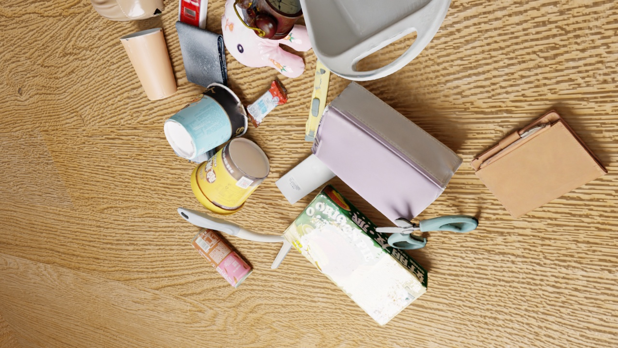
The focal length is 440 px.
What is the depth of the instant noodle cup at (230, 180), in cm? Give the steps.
Opposite edges: (201, 203), (259, 146)
Real span parallel to the image plane ≈ 15.4 cm
Apparent span = √((259 − 201)² + (203 − 146)²) = 81 px
Depth = focal length × real span ÷ apparent span = 440 × 15.4 ÷ 81 = 83.7 cm
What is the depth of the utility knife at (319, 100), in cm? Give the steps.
Opposite edges: (324, 65), (310, 142)
Real span parallel to the image plane ≈ 12.8 cm
Apparent span = √((324 − 310)² + (142 − 65)²) = 78 px
Depth = focal length × real span ÷ apparent span = 440 × 12.8 ÷ 78 = 72.2 cm
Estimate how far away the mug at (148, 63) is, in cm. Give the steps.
Opposite edges: (140, 31), (158, 99)
Real span parallel to the image plane ≈ 13.7 cm
Apparent span = √((158 − 140)² + (99 − 31)²) = 70 px
Depth = focal length × real span ÷ apparent span = 440 × 13.7 ÷ 70 = 86.1 cm
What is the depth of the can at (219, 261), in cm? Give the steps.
Opposite edges: (198, 233), (244, 280)
Real span parallel to the image plane ≈ 15.1 cm
Apparent span = √((244 − 198)² + (280 − 233)²) = 66 px
Depth = focal length × real span ÷ apparent span = 440 × 15.1 ÷ 66 = 100.7 cm
